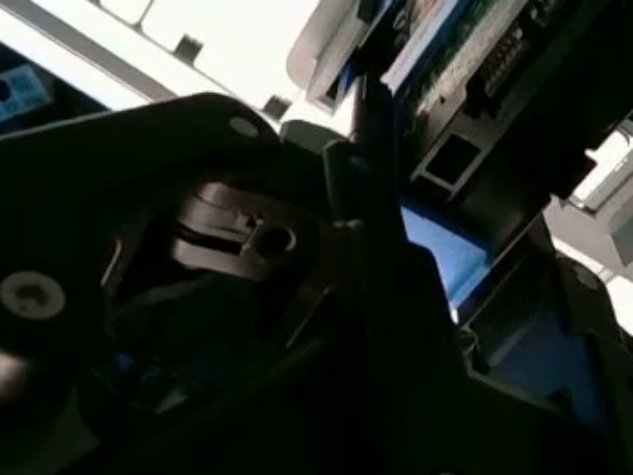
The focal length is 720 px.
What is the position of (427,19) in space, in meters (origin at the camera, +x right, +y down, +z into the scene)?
(0.024, -0.048, 0.155)

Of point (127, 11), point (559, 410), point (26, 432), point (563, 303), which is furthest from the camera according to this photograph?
point (127, 11)

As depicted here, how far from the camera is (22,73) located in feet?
3.91

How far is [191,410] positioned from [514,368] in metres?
0.06

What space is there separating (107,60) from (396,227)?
21.2 cm

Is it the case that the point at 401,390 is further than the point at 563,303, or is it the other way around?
the point at 563,303

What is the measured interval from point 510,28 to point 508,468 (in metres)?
0.07

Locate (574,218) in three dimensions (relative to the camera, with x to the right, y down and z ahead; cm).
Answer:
(10.2, -0.8, 27.7)

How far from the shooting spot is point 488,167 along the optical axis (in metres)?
0.11

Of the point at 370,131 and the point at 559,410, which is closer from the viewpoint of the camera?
the point at 559,410

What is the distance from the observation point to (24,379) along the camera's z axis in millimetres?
68

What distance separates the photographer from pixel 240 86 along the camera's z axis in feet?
0.92

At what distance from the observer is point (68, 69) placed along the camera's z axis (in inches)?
11.15

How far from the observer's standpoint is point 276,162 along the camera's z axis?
120 mm

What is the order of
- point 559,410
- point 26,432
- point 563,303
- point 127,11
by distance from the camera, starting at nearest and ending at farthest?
point 26,432, point 559,410, point 563,303, point 127,11

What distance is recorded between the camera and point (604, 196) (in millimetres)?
269

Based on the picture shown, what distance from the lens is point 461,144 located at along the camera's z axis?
0.371 feet

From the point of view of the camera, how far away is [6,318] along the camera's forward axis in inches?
2.71

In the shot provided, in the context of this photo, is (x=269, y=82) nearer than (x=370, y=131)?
No

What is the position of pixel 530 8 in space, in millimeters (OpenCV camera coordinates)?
(34, -36, 110)

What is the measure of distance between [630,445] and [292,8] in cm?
21.1

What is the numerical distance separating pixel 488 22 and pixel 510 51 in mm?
13

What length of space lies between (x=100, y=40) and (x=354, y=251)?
215 millimetres
